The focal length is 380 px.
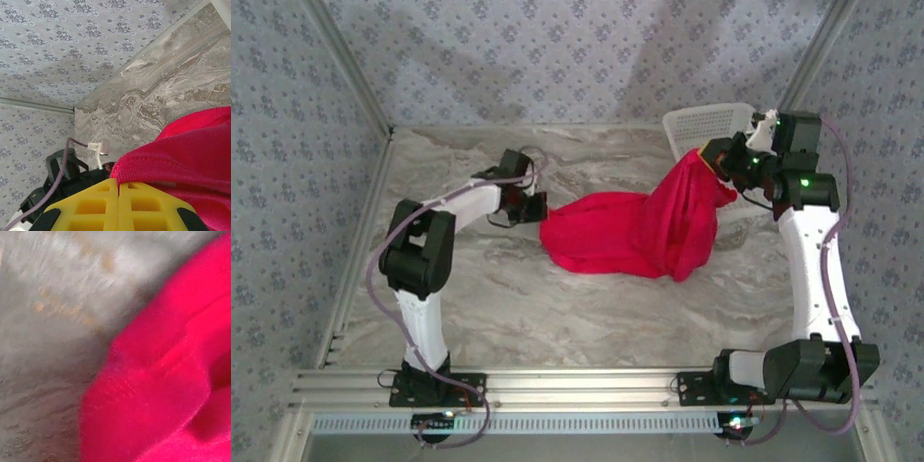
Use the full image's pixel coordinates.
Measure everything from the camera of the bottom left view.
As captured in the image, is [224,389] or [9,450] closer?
[9,450]

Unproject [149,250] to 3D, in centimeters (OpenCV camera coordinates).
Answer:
(1.1, -3.1, 12.4)

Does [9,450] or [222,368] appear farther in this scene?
[222,368]

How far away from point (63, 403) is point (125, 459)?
0.114 ft

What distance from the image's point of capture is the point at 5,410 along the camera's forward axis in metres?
0.108

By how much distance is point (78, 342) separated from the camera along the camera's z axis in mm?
116

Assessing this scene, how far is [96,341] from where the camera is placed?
0.392 ft

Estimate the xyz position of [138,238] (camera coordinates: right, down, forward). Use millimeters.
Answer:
(7, -35, 122)

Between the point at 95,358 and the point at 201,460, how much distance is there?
2.02 inches

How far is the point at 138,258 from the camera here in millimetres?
123

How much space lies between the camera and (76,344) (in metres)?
0.116

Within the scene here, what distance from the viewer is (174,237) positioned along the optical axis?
0.421ft

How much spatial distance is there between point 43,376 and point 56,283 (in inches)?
1.10

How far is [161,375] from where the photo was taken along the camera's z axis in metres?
0.111

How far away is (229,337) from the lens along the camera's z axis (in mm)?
133

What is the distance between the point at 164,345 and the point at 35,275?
1.71 inches

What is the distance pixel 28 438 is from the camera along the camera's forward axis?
0.368 feet

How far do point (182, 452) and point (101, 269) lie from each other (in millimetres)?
65

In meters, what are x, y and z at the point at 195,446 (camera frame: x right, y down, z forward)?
(0.026, 0.033, 0.127)

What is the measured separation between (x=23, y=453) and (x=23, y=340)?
0.035 metres
